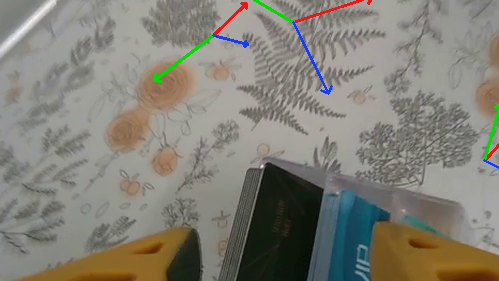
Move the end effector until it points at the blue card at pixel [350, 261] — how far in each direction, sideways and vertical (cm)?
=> 3.2 centimeters right, then 8.3 centimeters down.
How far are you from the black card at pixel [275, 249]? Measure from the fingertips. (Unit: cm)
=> About 10.5 centimeters.
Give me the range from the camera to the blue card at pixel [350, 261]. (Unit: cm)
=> About 19.4 centimeters.
